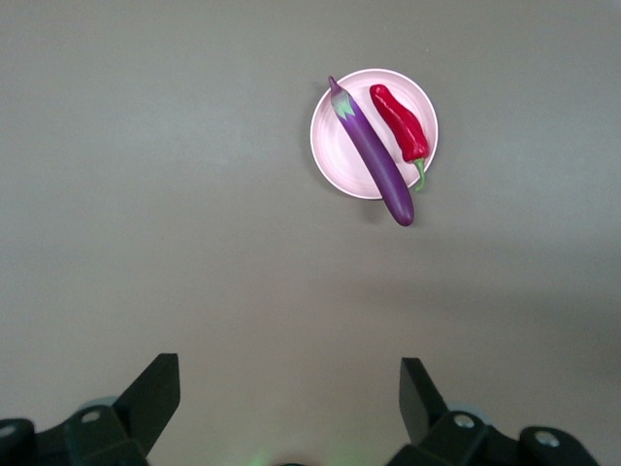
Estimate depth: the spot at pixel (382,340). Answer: 66 cm.
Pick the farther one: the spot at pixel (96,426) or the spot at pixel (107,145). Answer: The spot at pixel (107,145).
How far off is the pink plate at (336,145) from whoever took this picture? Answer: 61 cm.
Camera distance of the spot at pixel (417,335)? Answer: 65 cm.
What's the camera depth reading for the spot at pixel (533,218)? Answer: 62 cm.
